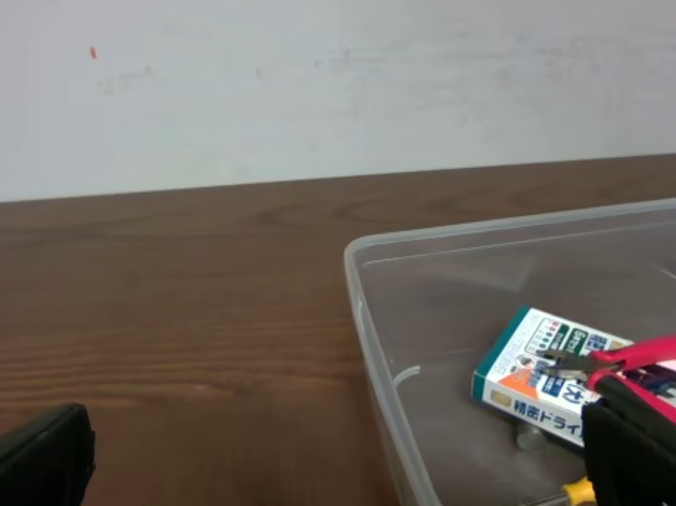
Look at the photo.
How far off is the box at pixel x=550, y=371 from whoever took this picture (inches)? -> 10.6
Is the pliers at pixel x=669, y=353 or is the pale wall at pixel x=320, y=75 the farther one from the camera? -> pale wall
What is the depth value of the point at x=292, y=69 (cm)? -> 55.8
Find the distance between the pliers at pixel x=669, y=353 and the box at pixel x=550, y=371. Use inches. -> 2.7
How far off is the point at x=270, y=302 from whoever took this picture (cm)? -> 40.9
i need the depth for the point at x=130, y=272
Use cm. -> 45.9
